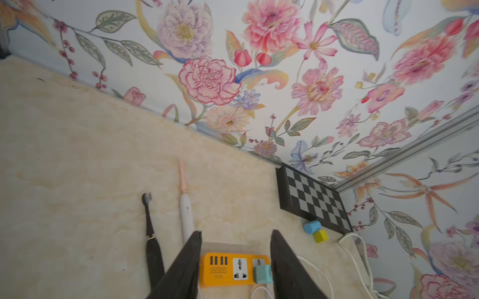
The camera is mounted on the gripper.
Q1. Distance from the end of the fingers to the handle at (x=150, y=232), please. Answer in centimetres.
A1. approximately 28.0 cm

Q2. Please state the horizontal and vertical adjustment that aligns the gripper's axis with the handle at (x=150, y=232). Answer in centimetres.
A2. left by 15.8 cm / down by 18.1 cm

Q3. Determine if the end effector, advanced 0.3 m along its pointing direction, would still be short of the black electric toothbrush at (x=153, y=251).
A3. no

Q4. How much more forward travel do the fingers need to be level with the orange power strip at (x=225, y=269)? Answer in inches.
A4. approximately 4.9 in

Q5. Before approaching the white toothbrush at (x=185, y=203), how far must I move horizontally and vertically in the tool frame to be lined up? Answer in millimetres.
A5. left by 111 mm / down by 178 mm

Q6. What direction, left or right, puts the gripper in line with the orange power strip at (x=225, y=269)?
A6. left

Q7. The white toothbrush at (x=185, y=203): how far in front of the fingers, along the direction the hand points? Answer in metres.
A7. approximately 0.206 m

